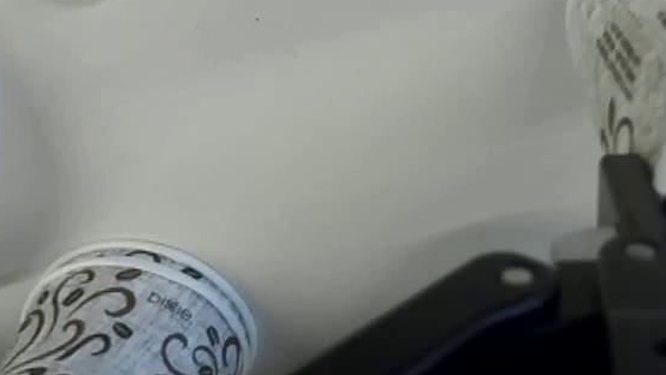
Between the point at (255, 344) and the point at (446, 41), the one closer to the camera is the point at (446, 41).
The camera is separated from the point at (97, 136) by 336 mm.
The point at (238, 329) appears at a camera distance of 366 mm.
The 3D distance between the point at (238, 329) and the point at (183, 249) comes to 39 mm.
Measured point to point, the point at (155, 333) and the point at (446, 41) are 147 mm apart.
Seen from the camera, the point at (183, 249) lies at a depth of 362 mm.
